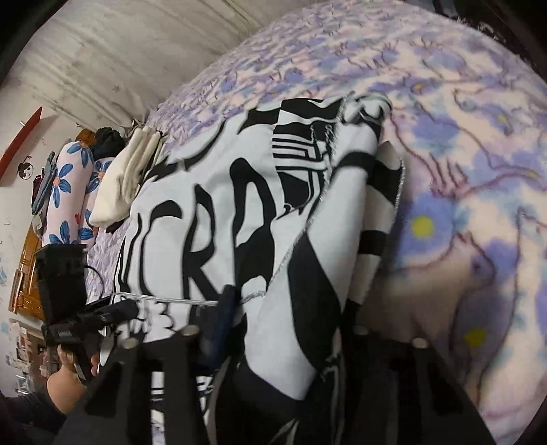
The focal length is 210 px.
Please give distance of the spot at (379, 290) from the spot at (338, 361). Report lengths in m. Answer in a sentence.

The spot at (379, 290) and the spot at (338, 361) sit about 0.049 meters from each other.

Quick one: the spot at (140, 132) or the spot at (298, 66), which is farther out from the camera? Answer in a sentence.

From the camera's viewpoint, the farther of the spot at (298, 66) and the spot at (140, 132) is the spot at (140, 132).

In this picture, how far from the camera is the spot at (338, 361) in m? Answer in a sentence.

The estimated depth of the spot at (338, 361) from the camera is 0.068 meters.

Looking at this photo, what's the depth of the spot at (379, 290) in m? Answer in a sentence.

The spot at (379, 290) has a depth from the camera of 0.100 meters.

